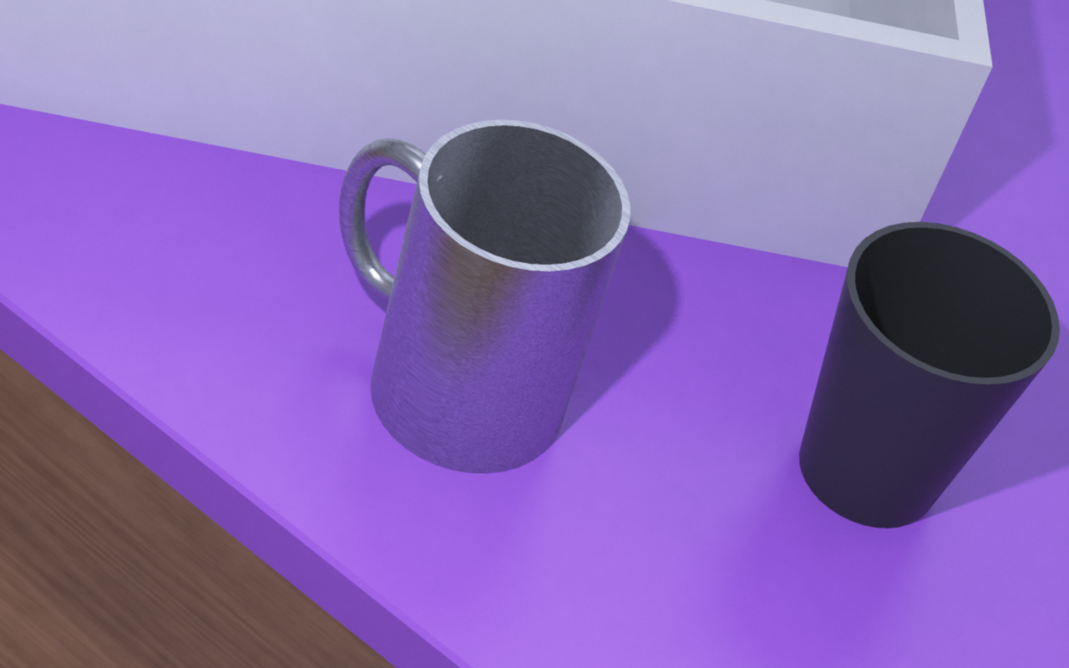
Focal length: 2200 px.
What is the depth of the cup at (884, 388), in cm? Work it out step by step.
Real span ≈ 11.8 cm
Opposite edges: (807, 484), (999, 245)
Span in the image = √((999 - 807)² + (484 - 245)²) = 307 px
Depth = focal length × real span / span in the image = 2200 × 11.8 / 307 = 84.6 cm
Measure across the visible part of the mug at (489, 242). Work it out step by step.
Real span ≈ 13.3 cm
Opposite edges: (468, 124), (528, 463)
Span in the image = √((528 - 468)² + (463 - 124)²) = 344 px
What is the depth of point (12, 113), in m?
0.908
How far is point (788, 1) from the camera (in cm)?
106.9
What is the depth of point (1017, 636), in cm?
83.0
